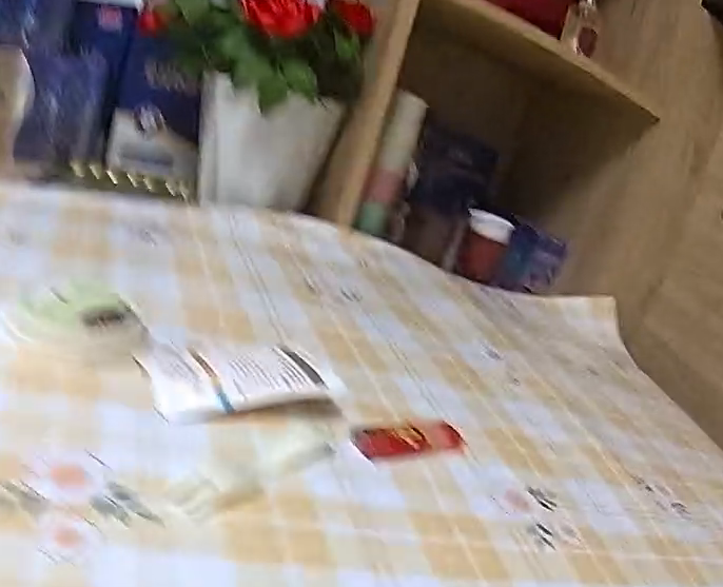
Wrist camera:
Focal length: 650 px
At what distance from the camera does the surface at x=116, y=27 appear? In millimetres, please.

848 millimeters

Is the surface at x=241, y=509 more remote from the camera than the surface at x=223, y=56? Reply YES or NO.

NO

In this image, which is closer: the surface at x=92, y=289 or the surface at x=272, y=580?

The surface at x=272, y=580

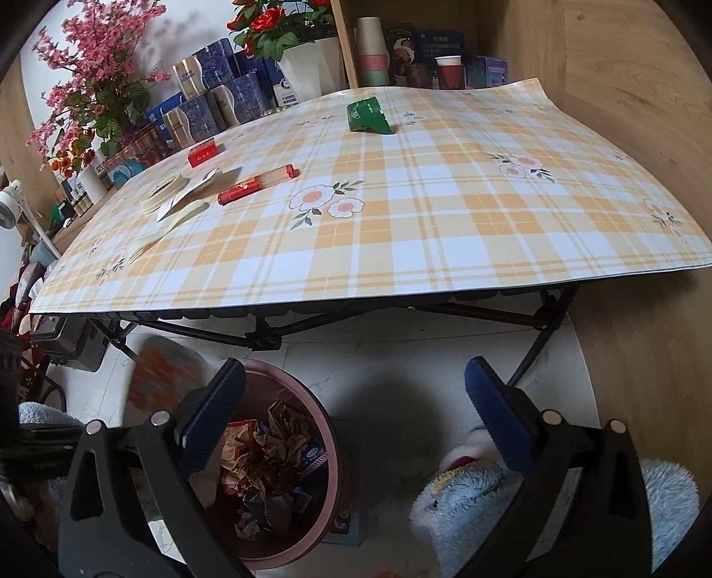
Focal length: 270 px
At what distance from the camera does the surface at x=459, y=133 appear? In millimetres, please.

273 millimeters

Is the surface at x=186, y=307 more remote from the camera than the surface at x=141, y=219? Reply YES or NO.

NO

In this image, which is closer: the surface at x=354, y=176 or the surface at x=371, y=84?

The surface at x=354, y=176

